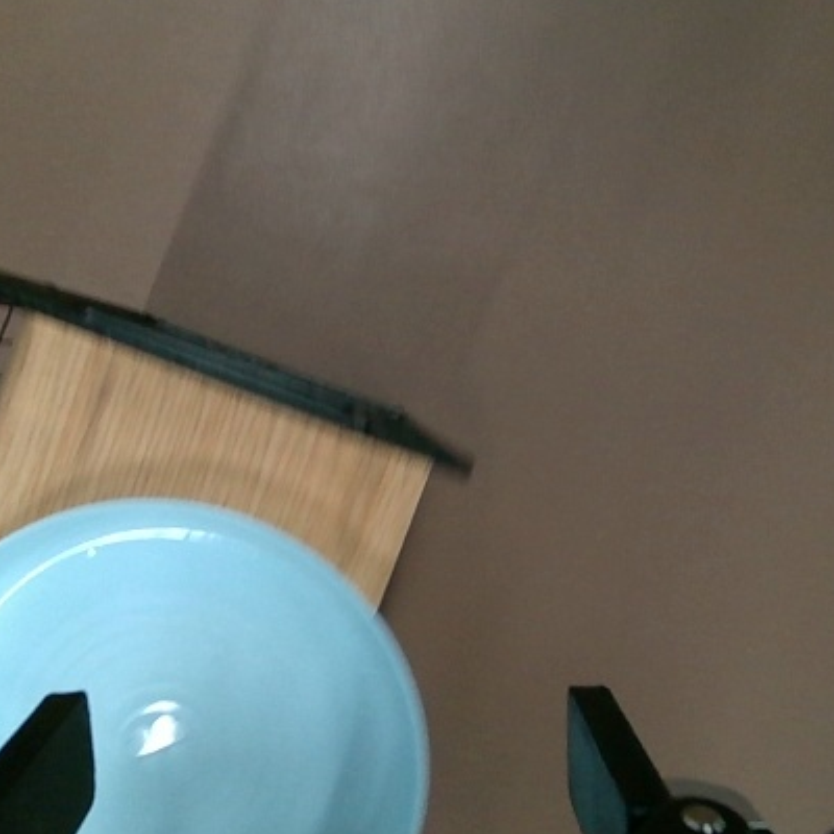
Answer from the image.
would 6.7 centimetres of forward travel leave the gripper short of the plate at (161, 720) Yes.
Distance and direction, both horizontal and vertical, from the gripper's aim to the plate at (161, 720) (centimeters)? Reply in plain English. Pointing the fingers straight at the plate at (161, 720) calls for a shift of 6.2 centimetres to the left and 5.6 centimetres down.
